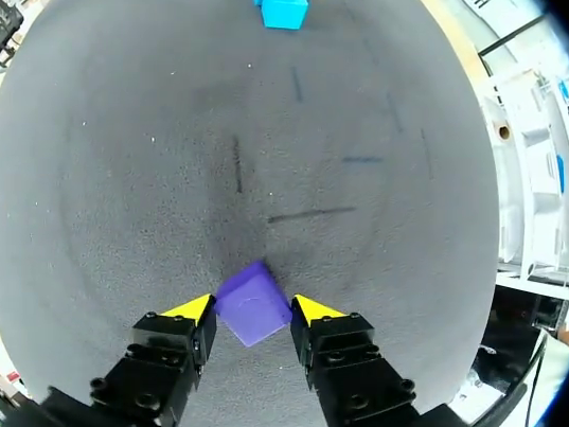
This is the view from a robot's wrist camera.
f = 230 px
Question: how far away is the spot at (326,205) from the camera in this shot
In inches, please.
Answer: approx. 5.6 in

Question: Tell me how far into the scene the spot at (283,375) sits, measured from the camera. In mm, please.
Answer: approx. 135 mm

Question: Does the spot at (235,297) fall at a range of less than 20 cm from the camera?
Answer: yes

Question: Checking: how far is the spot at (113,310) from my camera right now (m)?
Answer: approx. 0.111 m

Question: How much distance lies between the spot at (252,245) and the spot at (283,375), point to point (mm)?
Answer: approx. 103 mm

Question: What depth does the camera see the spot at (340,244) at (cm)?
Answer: approx. 14.3 cm

